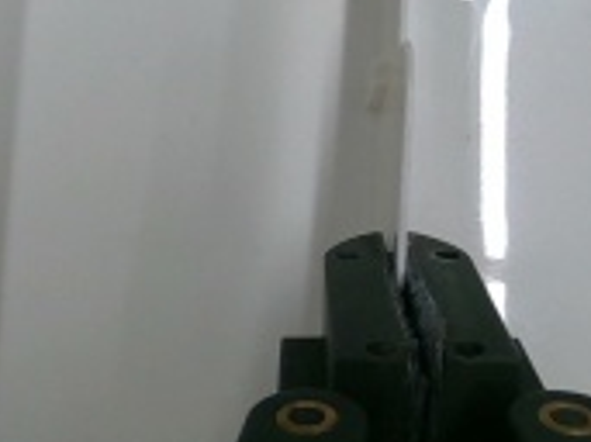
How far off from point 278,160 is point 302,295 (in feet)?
0.110

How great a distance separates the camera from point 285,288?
0.178 meters

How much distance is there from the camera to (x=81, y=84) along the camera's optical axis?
185mm

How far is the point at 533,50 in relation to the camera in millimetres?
191

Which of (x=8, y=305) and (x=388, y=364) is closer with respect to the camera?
(x=388, y=364)

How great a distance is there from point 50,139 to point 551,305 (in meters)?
0.127

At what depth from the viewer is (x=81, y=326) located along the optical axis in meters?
0.176

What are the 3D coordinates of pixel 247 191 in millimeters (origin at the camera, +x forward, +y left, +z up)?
(183, 11, 7)

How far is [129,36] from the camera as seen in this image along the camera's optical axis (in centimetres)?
18.8

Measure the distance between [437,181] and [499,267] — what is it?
0.085 feet

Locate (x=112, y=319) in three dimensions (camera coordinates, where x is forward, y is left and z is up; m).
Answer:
(0.177, 0.043, -0.023)

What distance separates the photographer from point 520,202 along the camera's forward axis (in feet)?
0.603

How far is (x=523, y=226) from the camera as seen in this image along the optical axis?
18.3 centimetres

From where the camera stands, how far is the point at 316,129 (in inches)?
7.30

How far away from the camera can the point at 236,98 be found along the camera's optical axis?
0.612ft

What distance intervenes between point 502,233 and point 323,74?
0.059 metres

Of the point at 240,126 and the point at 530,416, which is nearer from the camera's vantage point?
the point at 530,416

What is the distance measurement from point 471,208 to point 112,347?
9.2cm

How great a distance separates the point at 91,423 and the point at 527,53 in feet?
0.458

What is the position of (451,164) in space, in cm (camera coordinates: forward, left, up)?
(18.4, -3.8, 1.4)
